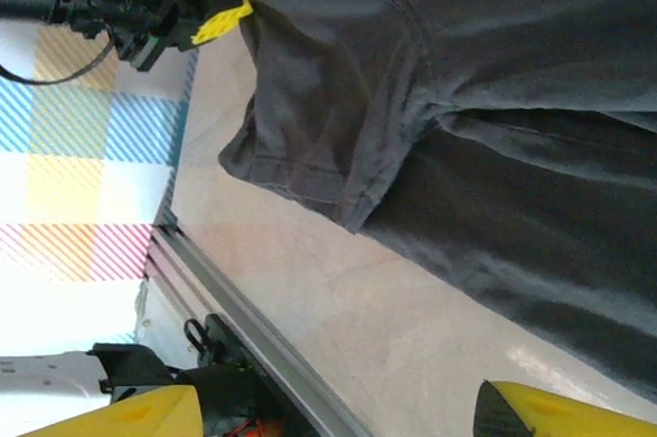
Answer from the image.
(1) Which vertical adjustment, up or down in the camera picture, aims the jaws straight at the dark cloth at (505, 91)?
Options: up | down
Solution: up
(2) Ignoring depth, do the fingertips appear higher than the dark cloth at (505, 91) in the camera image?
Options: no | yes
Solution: no
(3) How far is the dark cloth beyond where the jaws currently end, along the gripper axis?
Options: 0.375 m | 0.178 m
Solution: 0.178 m
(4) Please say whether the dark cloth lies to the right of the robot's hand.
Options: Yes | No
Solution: Yes
